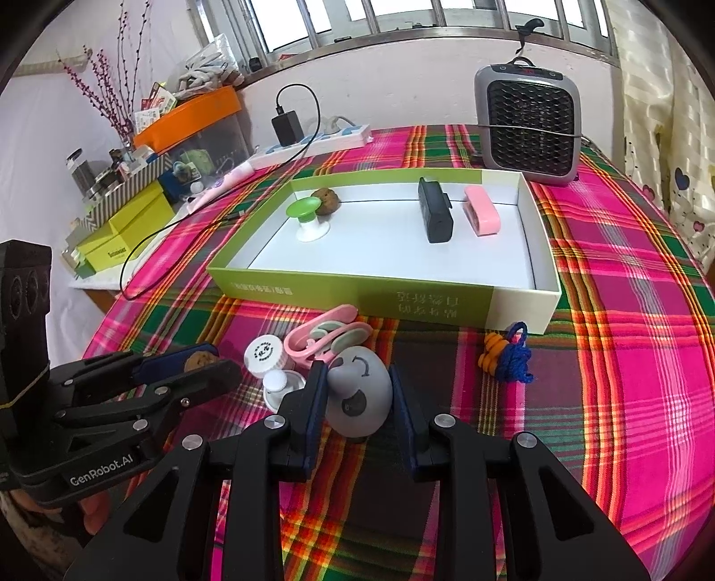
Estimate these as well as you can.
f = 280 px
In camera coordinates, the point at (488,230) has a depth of 19 cm.
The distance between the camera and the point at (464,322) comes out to 14 cm.
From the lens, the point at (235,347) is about 18 cm away.
